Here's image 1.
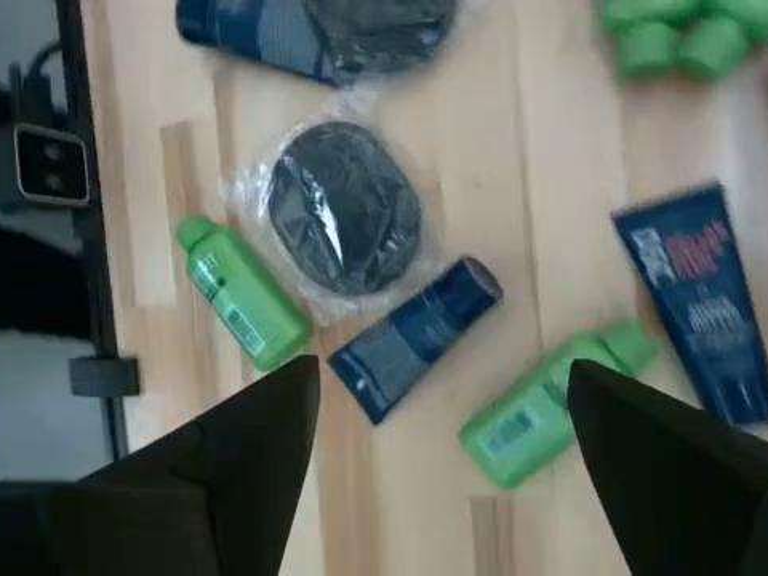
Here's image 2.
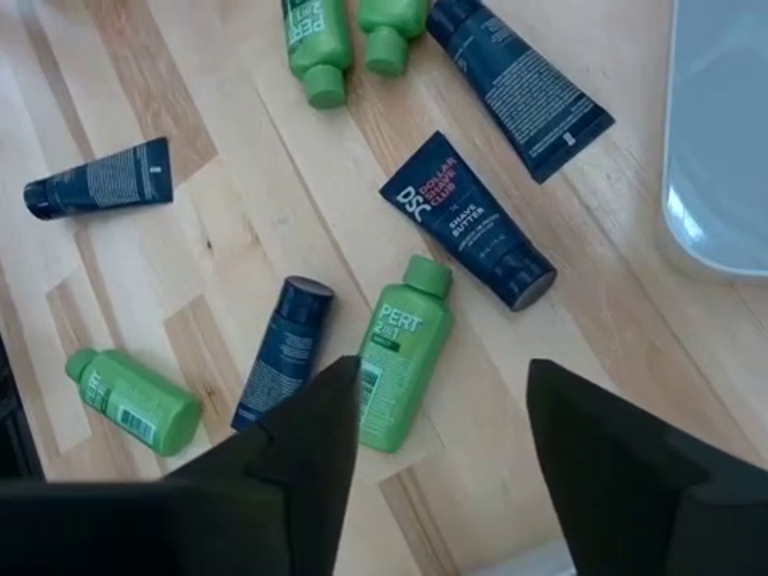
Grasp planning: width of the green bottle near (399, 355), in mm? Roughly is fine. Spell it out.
thirty-seven millimetres
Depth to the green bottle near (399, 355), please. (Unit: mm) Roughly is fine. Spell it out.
two hundred fifty-six millimetres
